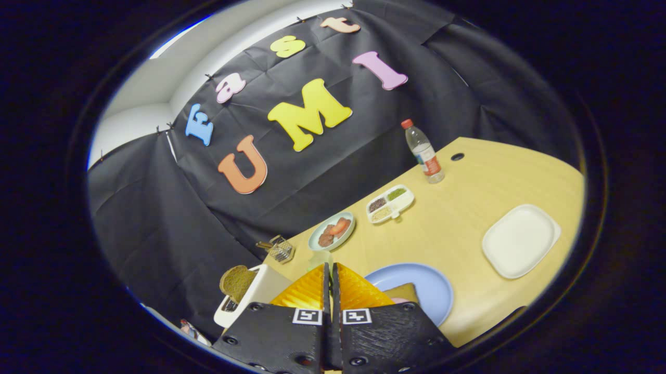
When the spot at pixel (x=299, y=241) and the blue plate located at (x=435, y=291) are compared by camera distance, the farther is the spot at pixel (x=299, y=241).
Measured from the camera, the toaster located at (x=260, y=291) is 214 mm away.
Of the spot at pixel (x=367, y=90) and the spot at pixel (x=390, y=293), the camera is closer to the spot at pixel (x=390, y=293).
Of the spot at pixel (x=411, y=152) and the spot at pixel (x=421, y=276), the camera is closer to the spot at pixel (x=421, y=276).
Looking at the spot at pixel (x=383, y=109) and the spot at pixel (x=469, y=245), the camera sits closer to the spot at pixel (x=469, y=245).
